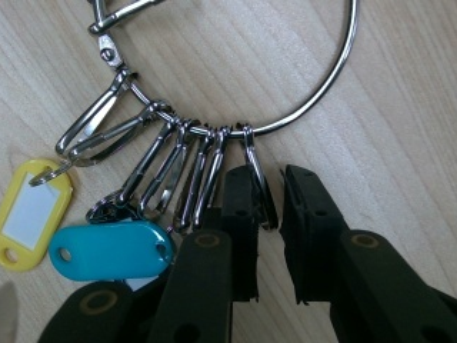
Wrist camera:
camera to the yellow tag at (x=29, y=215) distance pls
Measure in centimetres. I'd say 11.3 centimetres.
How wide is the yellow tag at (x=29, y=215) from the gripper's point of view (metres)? Around 0.022 metres, I'd say.
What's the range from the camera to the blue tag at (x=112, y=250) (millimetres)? Roughly 110 millimetres from the viewpoint.
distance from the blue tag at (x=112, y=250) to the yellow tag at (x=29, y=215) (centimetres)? About 3.4 centimetres.
